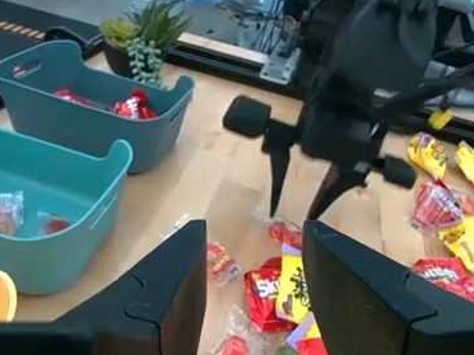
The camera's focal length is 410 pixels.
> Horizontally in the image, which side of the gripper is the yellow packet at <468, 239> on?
Right.
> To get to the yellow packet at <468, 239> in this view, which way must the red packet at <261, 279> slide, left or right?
Right.
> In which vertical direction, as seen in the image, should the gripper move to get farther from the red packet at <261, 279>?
Up.
